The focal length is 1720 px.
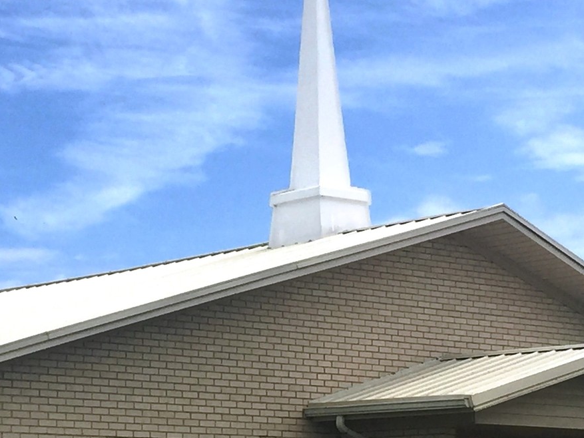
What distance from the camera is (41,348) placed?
16.3 m

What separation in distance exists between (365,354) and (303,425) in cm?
136

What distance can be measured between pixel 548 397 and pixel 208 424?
3661 mm

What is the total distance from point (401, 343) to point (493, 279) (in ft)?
6.55

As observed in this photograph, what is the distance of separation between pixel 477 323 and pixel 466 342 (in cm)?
33

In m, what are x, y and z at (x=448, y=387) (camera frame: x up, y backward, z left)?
(-1.78, -18.12, -1.65)

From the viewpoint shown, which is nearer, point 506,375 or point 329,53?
point 506,375

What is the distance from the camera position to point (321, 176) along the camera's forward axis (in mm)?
24832

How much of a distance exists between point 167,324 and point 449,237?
15.2 ft

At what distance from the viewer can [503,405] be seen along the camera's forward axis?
59.1 ft

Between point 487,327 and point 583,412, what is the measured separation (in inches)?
112

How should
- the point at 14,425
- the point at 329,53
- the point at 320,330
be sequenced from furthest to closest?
1. the point at 329,53
2. the point at 320,330
3. the point at 14,425

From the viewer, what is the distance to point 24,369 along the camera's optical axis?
16.6 meters

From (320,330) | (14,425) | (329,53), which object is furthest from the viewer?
(329,53)

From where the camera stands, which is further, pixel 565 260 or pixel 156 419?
pixel 565 260

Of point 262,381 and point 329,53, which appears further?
point 329,53

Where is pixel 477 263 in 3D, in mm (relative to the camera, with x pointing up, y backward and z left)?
(-564, -21608, -2312)

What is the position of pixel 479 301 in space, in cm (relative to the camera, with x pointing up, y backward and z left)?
(-103, -2152, -234)

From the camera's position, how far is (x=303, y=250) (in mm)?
20900

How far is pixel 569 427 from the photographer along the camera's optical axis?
1874cm

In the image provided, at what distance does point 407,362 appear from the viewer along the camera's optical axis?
20.5 metres

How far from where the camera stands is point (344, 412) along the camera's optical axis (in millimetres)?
18652

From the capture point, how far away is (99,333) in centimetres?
1703
